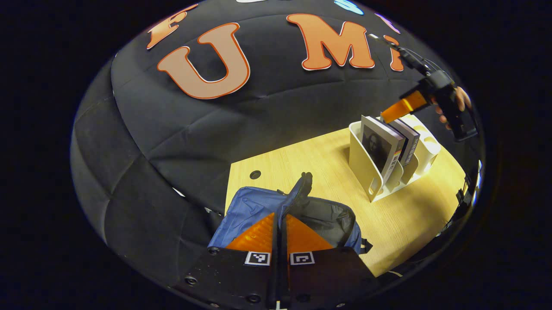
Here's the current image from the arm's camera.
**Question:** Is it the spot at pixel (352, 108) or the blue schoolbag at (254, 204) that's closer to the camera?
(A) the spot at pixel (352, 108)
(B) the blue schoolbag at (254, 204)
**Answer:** B

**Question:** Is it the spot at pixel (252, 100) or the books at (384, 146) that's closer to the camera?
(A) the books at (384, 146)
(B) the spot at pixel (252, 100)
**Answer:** A

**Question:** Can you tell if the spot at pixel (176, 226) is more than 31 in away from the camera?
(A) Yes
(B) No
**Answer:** B

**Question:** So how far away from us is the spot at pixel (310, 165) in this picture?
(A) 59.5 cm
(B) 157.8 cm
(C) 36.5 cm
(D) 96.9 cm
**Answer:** A

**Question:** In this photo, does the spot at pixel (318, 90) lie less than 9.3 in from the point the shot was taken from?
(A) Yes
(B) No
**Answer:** B

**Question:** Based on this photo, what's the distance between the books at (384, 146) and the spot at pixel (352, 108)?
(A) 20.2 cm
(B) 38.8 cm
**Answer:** B

